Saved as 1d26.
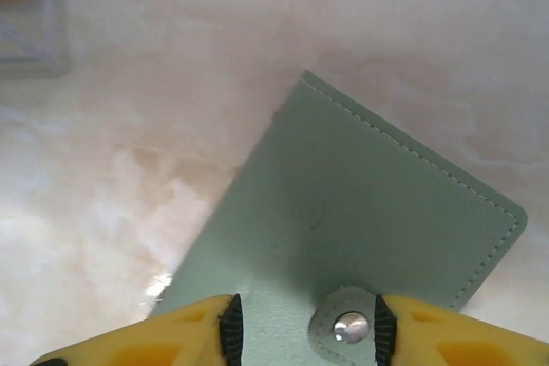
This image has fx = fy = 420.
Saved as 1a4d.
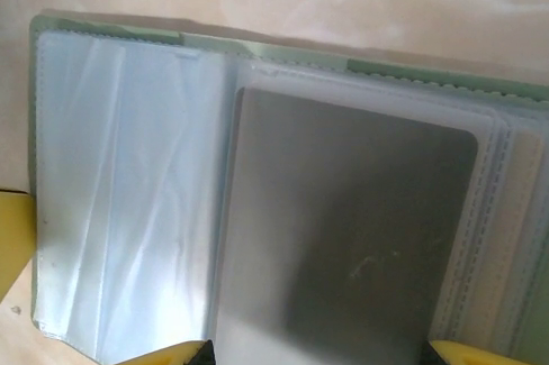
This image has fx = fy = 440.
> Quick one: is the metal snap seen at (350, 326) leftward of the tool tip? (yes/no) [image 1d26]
No
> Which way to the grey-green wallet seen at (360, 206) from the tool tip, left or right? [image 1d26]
right
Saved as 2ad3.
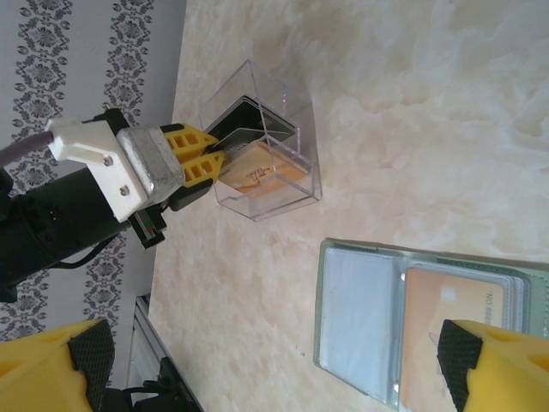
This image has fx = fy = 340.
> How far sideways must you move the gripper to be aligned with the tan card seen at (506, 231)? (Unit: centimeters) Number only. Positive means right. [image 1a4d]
+3.7
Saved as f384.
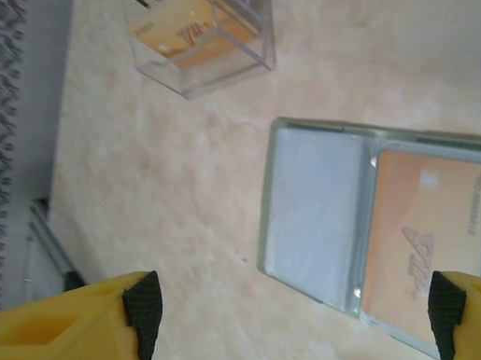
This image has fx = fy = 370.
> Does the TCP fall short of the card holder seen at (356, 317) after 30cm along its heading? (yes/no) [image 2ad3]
No
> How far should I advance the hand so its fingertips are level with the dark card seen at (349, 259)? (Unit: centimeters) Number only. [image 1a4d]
1.5
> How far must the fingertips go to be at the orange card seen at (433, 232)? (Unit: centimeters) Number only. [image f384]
10.0
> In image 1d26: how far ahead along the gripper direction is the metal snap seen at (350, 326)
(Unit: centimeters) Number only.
1.7
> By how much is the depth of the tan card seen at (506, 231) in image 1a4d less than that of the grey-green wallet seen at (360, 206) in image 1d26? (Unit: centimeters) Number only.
3.3
